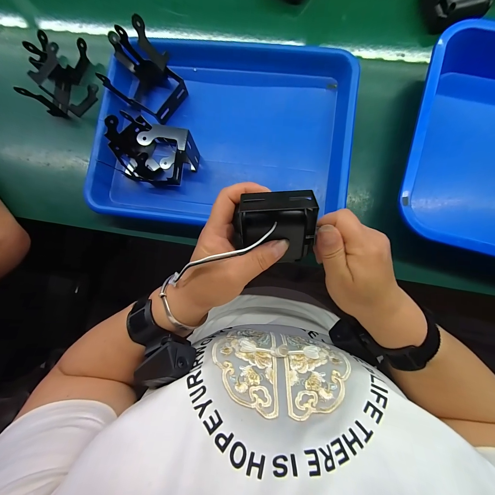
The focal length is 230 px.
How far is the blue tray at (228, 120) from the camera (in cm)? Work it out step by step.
Edge pixels: (94, 136), (352, 136)
Actual span ≈ 34.7 cm
Span in pixels = 352 - 94 = 258 px
Depth = focal length * actual span / span in pixels = 230 * 34.7 / 258 = 30.9 cm
